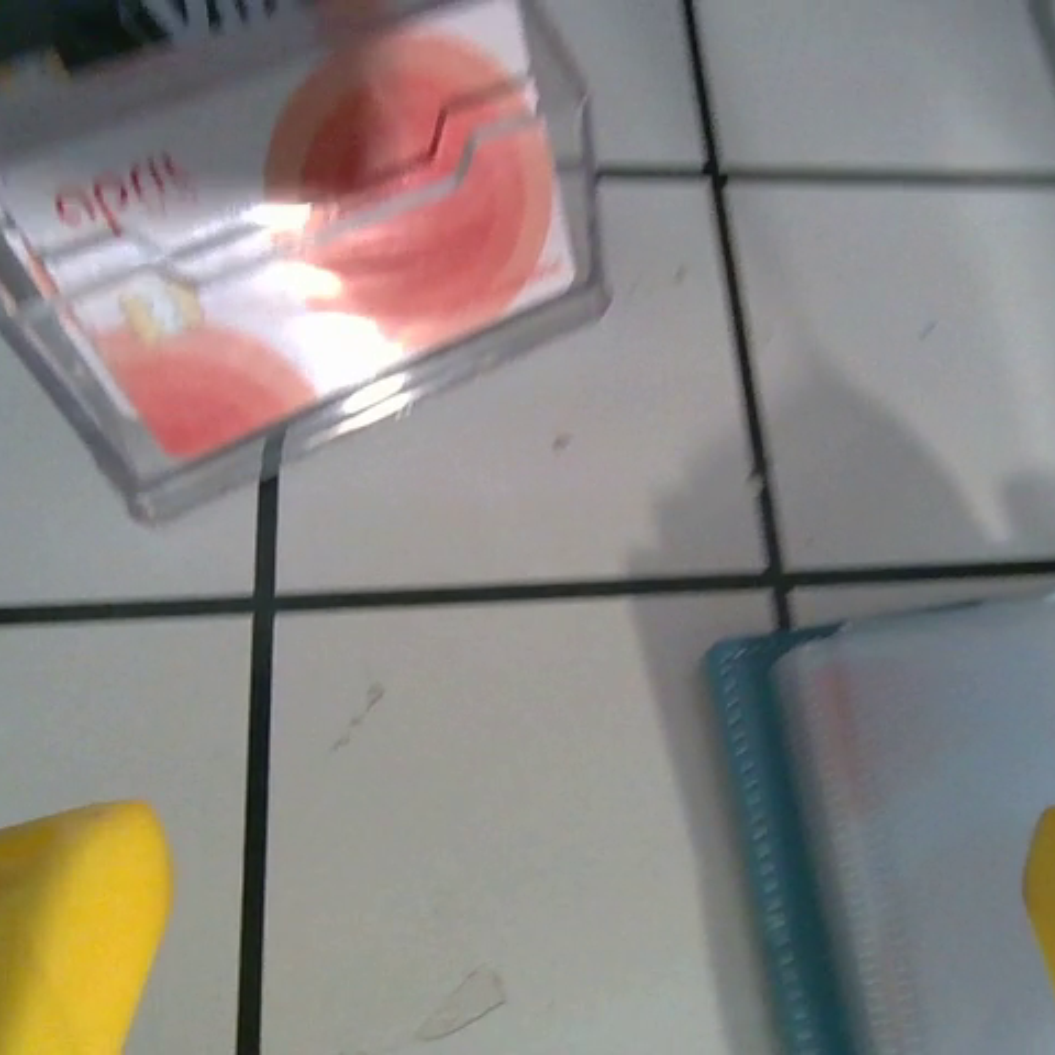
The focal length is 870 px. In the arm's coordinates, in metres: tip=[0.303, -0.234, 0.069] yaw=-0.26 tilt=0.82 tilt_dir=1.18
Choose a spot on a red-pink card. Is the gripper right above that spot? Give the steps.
Red-pink card: at (412, 187)
Going straight down, the gripper lands at: (543, 848)
Gap right in the picture ≈ -0.029 m
Gap up in the picture ≈ 0.108 m
Picture right, in the arm's axes = (cos(yaw), sin(yaw)) = (cos(-0.26), sin(-0.26)) = (0.966, -0.257)
Picture up, in the arm's axes = (-sin(yaw), cos(yaw)) = (0.257, 0.966)
Move = gap right × picture right + gap up × picture up = -0.029 × (0.966, -0.257) + 0.108 × (0.257, 0.966) = (0.000, 0.112) m
Target = tip + move = (0.303, -0.234) + (0.000, 0.112) = (0.303, -0.122) m
Length of the move = √(0.000² + 0.112²) = 0.112 m
Lined up (within 0.02 m)? 0.112 ≥ 0.02, so no
